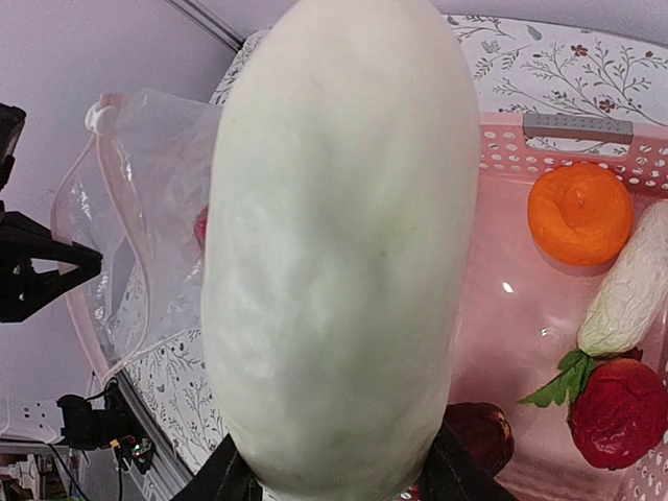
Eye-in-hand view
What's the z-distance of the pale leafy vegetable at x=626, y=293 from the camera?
Estimated at 17.5 cm.
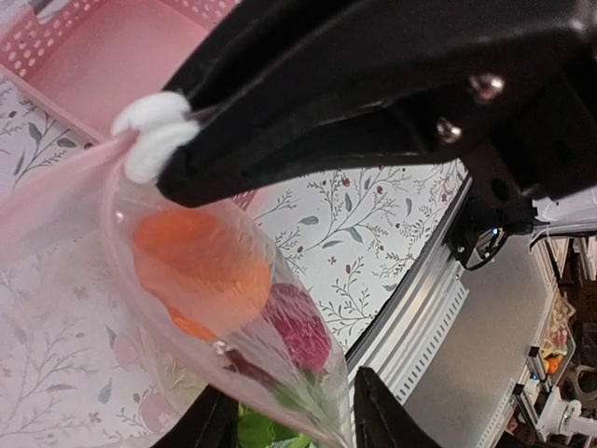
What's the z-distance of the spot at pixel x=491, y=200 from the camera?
Estimated at 8.3 cm.
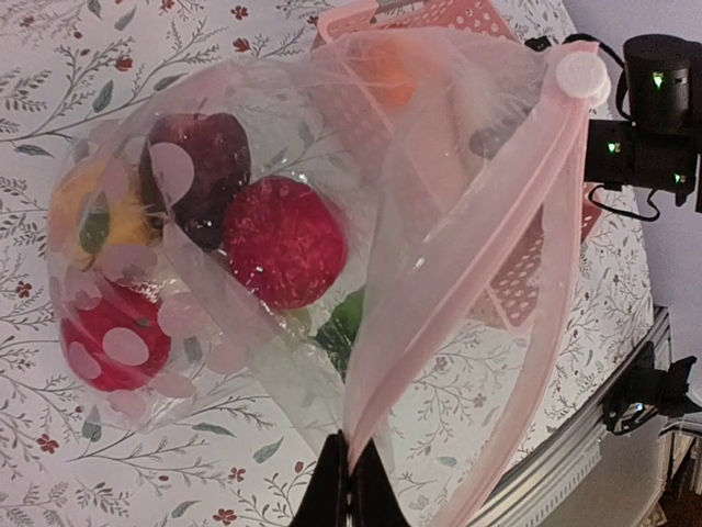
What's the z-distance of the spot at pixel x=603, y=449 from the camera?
Estimated at 46.8 cm.
